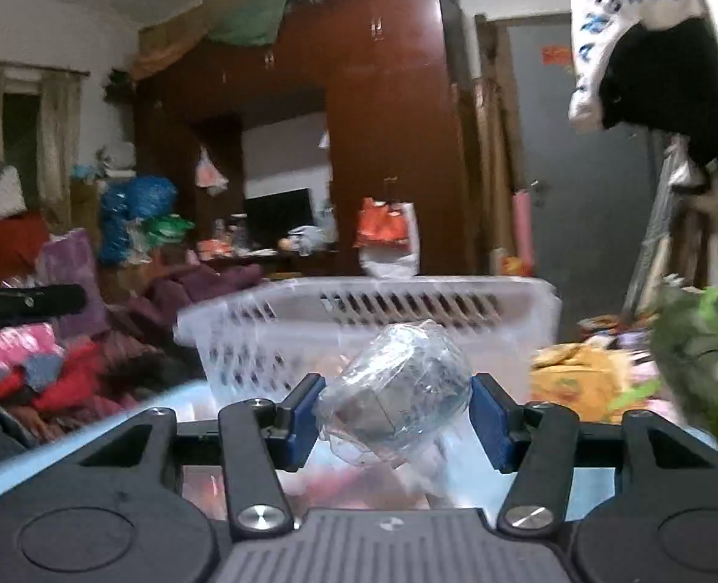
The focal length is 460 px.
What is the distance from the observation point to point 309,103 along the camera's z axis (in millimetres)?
2910

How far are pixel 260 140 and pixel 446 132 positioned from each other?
1711mm

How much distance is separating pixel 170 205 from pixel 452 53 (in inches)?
88.69

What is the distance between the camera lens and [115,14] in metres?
3.342

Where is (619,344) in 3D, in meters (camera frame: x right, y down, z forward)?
(0.845, 0.183, 1.310)

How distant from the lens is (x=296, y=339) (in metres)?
0.283

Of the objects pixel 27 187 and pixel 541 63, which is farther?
pixel 27 187

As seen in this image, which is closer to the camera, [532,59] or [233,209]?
[532,59]

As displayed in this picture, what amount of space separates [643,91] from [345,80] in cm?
194.5

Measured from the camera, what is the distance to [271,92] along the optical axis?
9.094ft

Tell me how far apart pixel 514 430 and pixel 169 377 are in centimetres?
103.6

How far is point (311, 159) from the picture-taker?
324.6 centimetres

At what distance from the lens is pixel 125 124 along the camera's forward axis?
3602 millimetres

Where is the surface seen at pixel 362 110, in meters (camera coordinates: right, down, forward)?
(0.010, -1.054, 2.514)

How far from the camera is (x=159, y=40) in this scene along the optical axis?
125.45 inches

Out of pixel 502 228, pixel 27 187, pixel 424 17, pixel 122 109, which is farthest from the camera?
pixel 122 109

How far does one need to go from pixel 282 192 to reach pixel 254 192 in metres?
0.300

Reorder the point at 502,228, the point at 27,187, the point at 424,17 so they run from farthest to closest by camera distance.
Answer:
the point at 27,187 → the point at 502,228 → the point at 424,17

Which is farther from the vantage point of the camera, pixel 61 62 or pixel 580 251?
pixel 61 62

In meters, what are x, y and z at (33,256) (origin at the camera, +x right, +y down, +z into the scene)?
(-2.353, -0.221, 2.664)

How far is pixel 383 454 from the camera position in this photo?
0.412ft

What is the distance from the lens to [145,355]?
1.042 meters

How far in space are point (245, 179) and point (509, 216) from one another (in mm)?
2123
